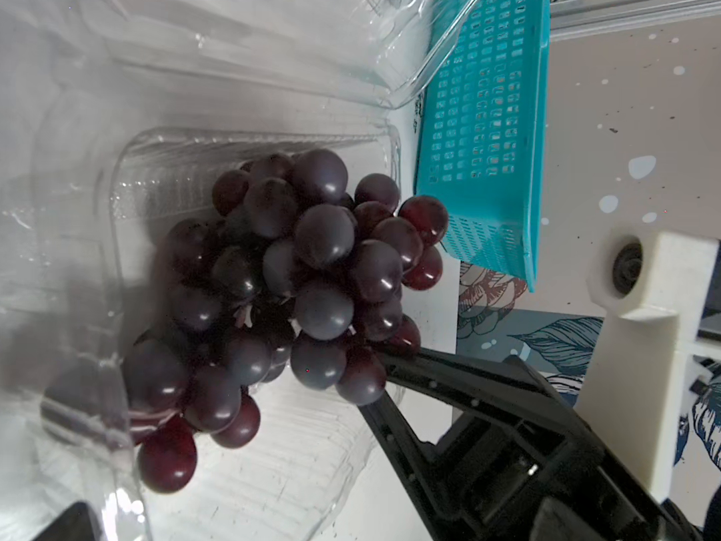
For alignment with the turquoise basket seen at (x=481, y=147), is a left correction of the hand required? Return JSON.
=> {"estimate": false}
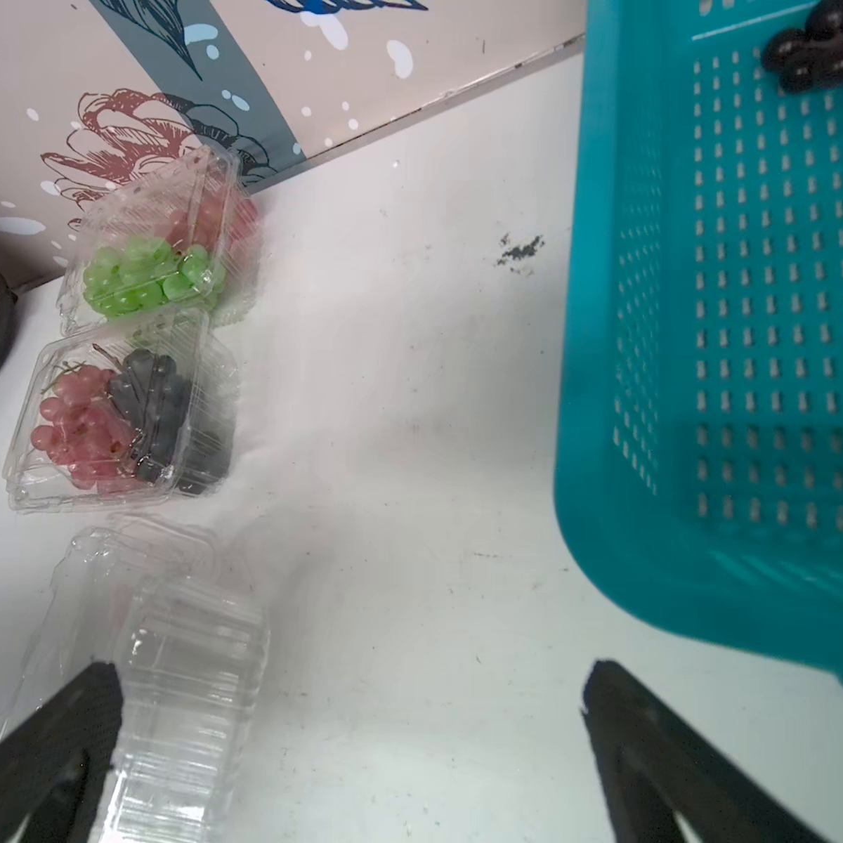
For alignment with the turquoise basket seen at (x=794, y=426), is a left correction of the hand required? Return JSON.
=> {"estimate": false}
